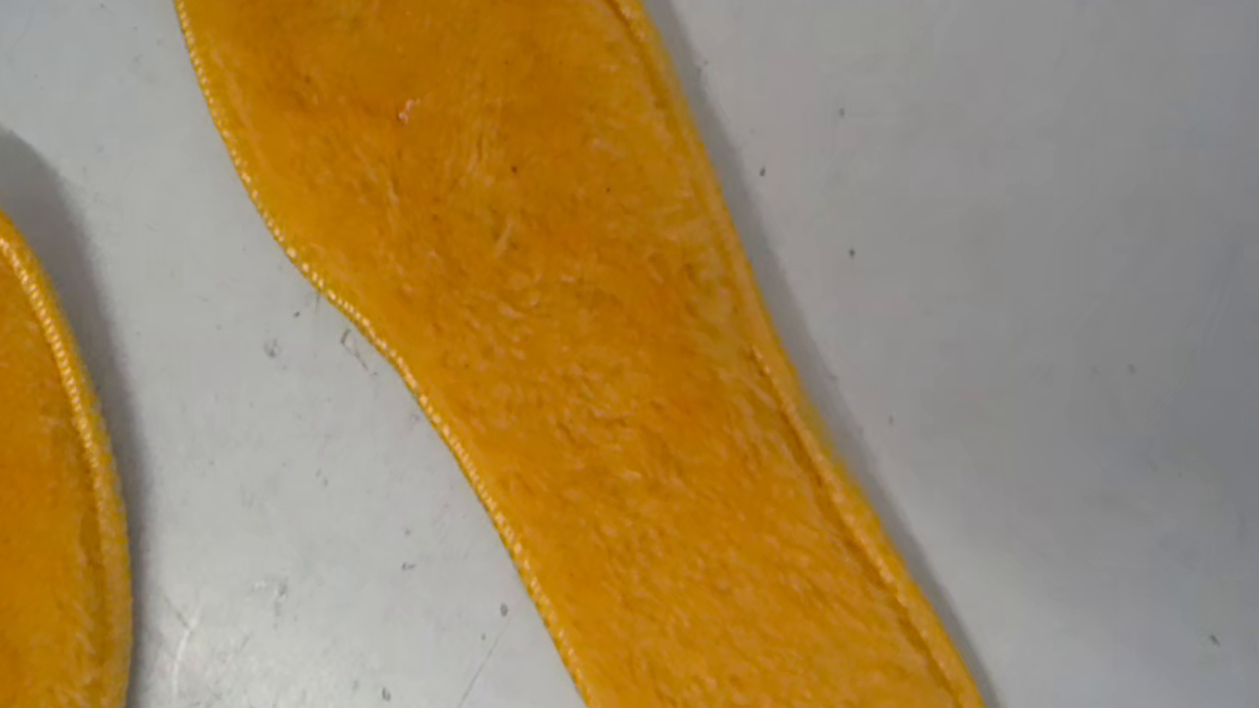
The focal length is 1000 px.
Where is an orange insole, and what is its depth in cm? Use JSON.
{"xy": [418, 30], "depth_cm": 18.4}
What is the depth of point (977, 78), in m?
0.167
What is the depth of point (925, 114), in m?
0.169
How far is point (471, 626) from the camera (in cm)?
19.1
